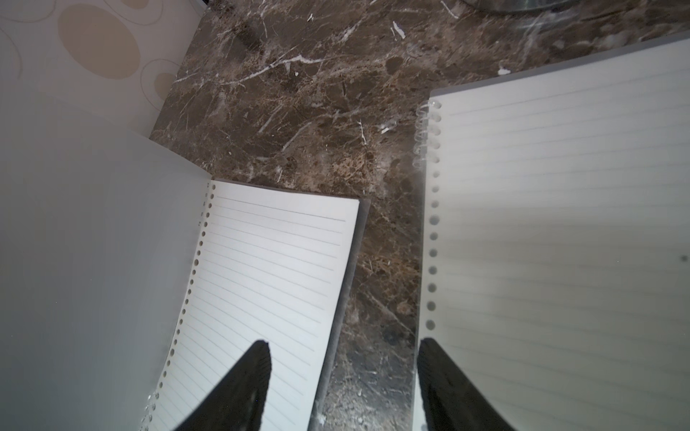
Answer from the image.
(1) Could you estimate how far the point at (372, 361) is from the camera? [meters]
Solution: 0.152 m.
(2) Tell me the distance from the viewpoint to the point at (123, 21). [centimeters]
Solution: 45.0 cm.
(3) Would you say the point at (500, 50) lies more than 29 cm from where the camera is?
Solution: No.
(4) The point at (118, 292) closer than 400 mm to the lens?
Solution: Yes.
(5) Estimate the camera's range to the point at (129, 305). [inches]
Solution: 8.7 in.
